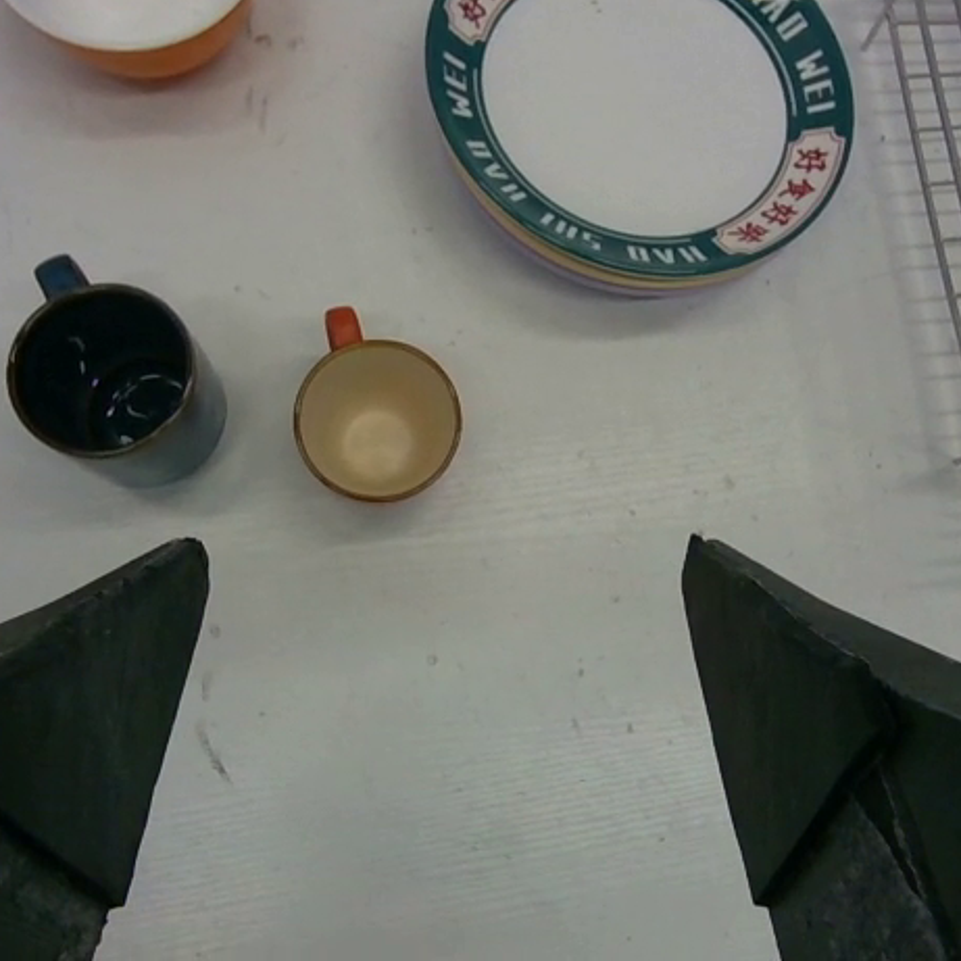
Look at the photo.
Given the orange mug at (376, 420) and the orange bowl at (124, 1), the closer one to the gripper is the orange mug.
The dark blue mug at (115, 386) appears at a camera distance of 343 mm.
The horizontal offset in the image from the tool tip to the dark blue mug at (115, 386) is 146 mm left.
